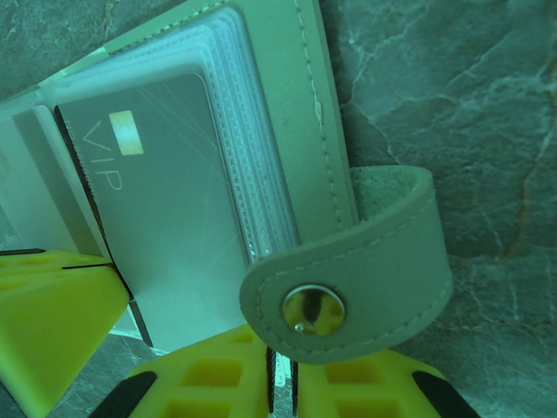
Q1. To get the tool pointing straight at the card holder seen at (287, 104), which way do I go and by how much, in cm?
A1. Right: 0.1 centimeters, up: 6.0 centimeters

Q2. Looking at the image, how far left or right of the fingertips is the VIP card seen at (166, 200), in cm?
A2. Left: 3.2 centimeters

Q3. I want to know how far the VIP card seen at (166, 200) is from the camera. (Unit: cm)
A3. 9.5 centimeters

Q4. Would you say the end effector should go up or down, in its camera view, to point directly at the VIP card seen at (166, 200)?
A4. Up

